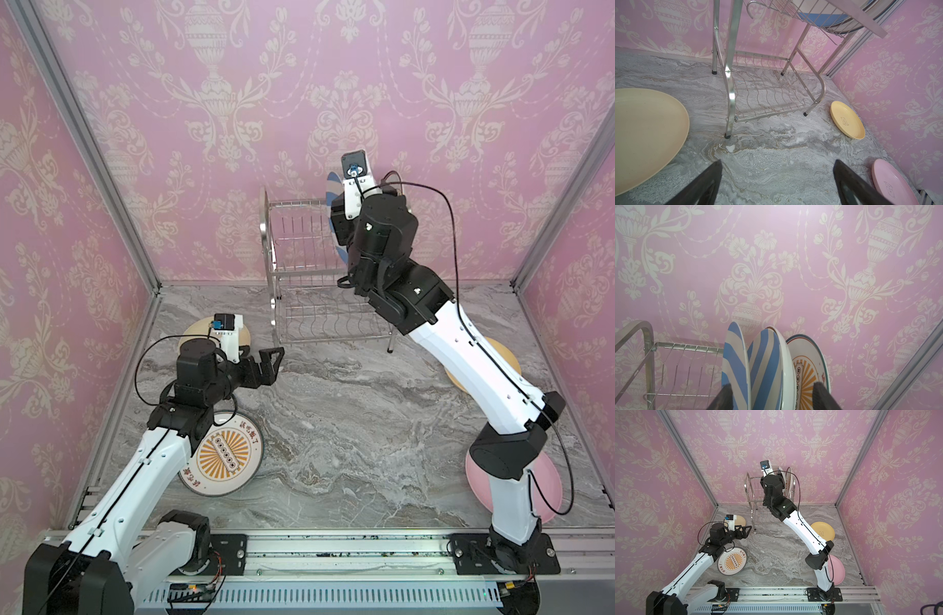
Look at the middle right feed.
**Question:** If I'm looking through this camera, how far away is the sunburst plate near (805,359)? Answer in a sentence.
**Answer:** Seen from the camera, the sunburst plate near (805,359) lies at a depth of 30.1cm.

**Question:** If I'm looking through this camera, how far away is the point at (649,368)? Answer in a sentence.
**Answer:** Seen from the camera, the point at (649,368) lies at a depth of 32.2cm.

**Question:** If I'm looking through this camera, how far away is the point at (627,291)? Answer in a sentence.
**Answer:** Seen from the camera, the point at (627,291) lies at a depth of 34.9cm.

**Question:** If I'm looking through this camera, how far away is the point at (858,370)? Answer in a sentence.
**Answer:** Seen from the camera, the point at (858,370) lies at a depth of 55.9cm.

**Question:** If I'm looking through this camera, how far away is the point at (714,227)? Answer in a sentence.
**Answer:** Seen from the camera, the point at (714,227) lies at a depth of 32.3cm.

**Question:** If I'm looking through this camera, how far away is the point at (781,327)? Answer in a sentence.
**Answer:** Seen from the camera, the point at (781,327) lies at a depth of 44.6cm.

